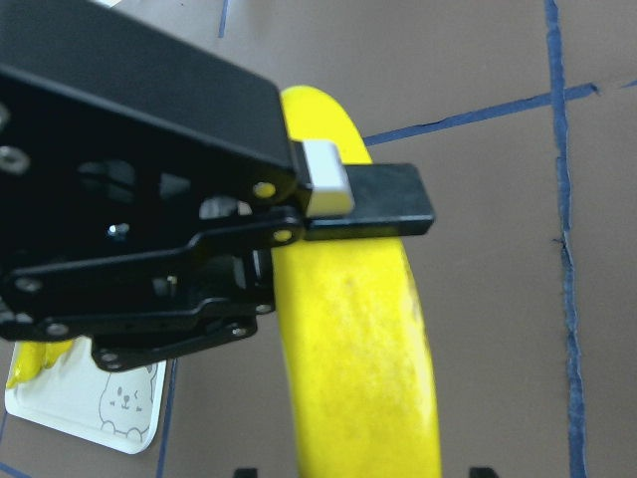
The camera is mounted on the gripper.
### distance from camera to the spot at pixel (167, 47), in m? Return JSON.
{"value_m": 0.101}

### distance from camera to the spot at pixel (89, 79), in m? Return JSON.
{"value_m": 0.084}

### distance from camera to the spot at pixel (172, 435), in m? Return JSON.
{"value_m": 0.493}

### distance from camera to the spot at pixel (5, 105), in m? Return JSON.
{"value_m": 0.079}

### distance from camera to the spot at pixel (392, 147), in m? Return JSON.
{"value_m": 0.415}

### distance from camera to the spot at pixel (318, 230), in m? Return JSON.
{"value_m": 0.121}

